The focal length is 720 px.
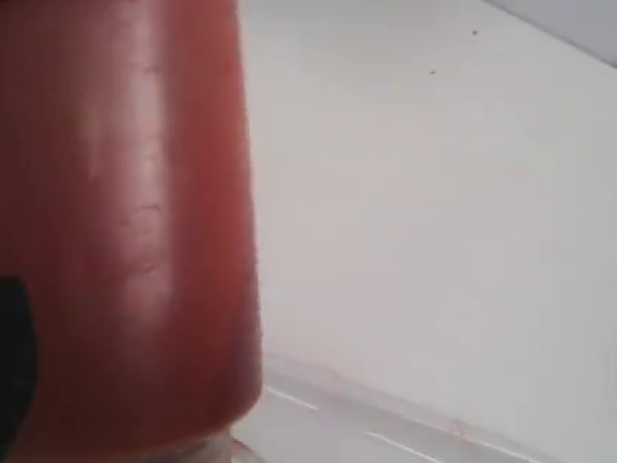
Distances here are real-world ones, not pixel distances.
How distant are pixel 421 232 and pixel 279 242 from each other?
0.077 metres

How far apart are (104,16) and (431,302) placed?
0.279 m

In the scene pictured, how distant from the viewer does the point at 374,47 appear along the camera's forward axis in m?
0.453

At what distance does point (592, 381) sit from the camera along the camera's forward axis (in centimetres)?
35.6

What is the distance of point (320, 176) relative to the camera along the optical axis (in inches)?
15.64

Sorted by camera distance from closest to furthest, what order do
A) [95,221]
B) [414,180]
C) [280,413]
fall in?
[95,221] < [280,413] < [414,180]

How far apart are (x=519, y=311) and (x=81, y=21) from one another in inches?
11.95

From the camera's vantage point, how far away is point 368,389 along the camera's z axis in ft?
1.096

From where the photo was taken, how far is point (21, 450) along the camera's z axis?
4.75 inches

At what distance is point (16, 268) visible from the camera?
0.387 ft

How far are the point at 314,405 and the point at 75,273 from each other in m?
0.225

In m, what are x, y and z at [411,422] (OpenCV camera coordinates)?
(0.045, 0.084, 0.329)

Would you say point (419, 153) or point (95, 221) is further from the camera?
point (419, 153)

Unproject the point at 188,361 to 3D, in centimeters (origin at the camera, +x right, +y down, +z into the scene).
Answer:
(-2.1, 2.2, 12.7)

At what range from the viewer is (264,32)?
0.449 metres

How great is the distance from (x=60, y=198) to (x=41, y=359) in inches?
1.04

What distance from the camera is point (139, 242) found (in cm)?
12.1

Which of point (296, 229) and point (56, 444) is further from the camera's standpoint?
point (296, 229)

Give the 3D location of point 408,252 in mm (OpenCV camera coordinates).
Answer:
(52, 11, 379)

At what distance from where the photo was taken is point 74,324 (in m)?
0.120

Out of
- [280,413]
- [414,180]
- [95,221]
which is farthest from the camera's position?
[414,180]
